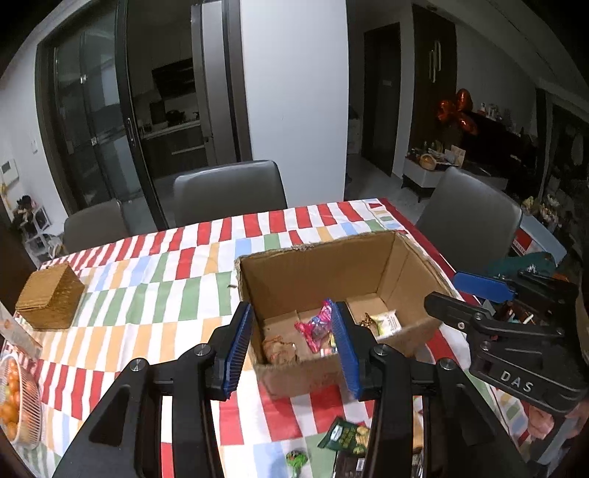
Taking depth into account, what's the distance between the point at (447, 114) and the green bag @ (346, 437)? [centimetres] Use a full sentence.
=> From the point at (447, 114) to the green bag @ (346, 437) it is 277 cm.
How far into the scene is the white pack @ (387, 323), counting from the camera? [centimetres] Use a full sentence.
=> Along the camera's viewing axis, the white pack @ (387, 323) is 32 cm out.
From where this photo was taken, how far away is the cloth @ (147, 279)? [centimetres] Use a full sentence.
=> The image puts the cloth @ (147, 279) at a depth of 45 cm.
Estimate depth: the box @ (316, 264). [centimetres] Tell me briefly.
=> Measured from the camera, the box @ (316, 264) is 31 cm away.
